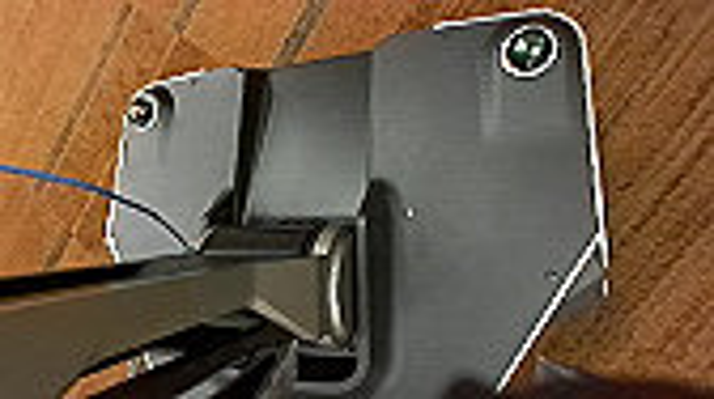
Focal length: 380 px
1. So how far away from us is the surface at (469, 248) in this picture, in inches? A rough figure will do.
I'd estimate 16 in.
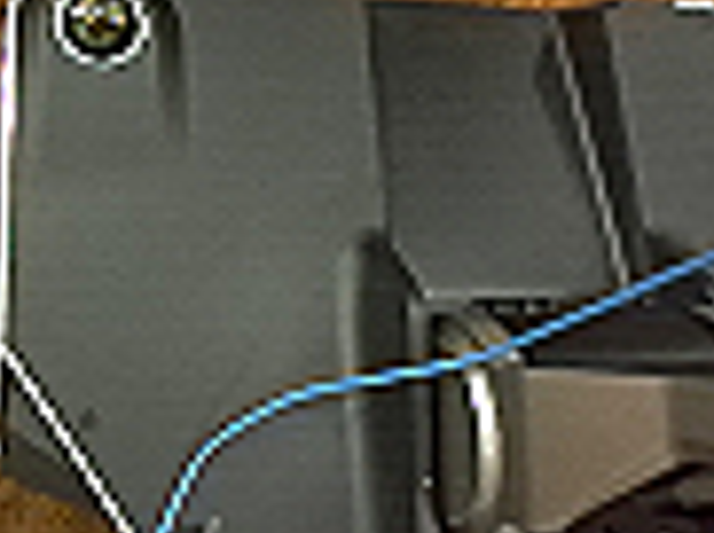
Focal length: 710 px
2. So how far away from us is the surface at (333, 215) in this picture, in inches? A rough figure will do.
I'd estimate 17 in.
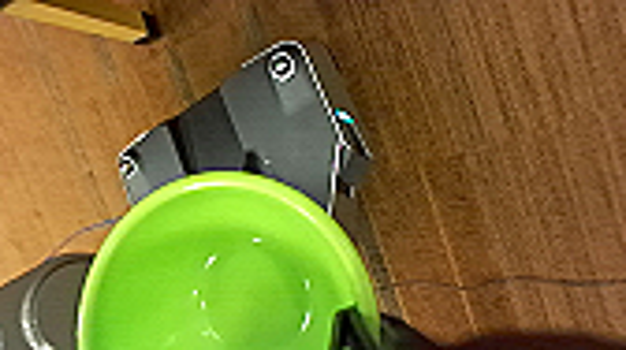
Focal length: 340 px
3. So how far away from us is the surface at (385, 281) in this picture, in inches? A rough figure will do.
I'd estimate 40 in.
